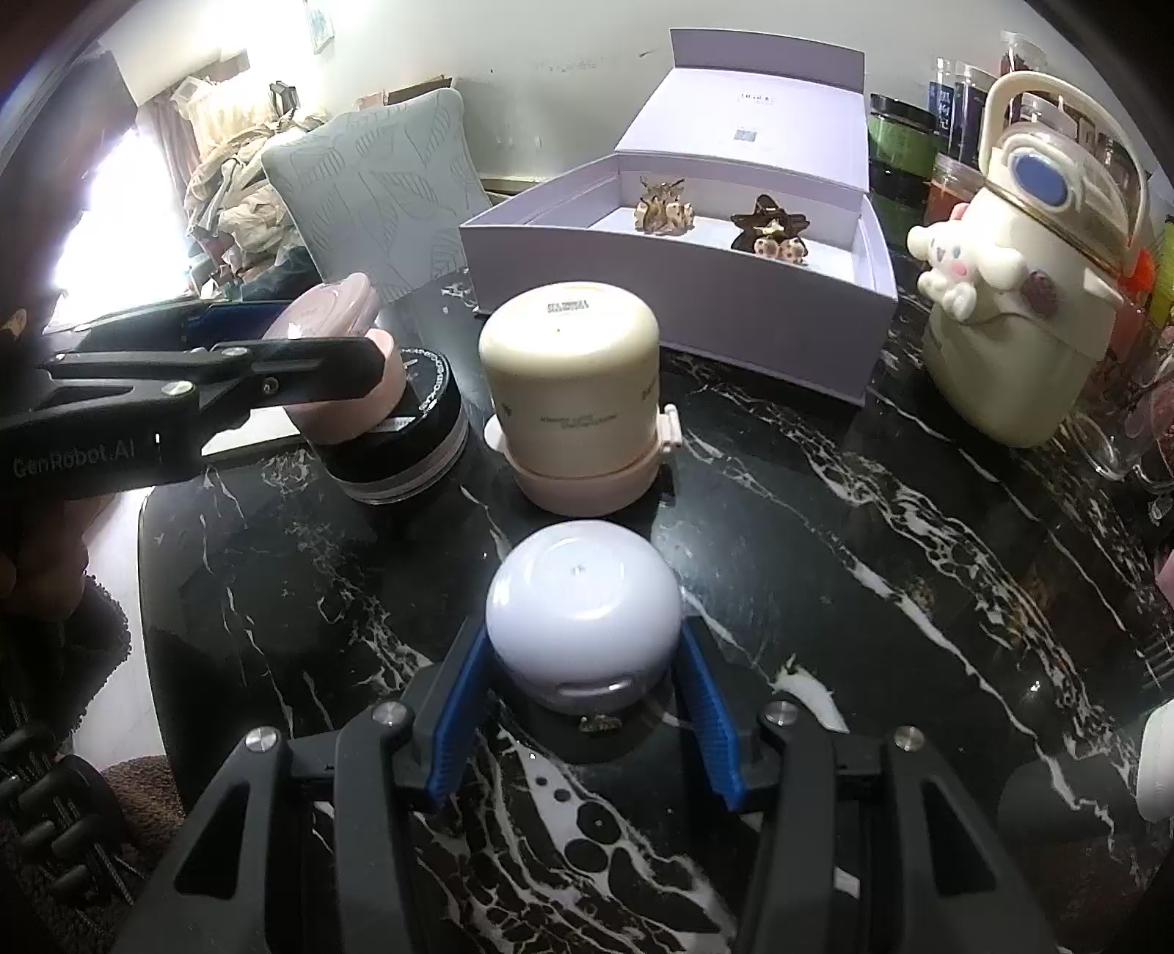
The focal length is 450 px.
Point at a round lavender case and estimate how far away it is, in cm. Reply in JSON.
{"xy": [582, 610], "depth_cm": 9.8}
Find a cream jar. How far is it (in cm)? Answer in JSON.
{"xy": [571, 381], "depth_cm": 11.1}
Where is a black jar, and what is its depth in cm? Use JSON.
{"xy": [403, 447], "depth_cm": 15.5}
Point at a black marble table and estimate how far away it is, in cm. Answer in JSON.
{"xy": [881, 588], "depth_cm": 13.1}
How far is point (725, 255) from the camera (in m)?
0.161
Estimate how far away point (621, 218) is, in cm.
33.0
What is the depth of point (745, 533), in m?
0.150
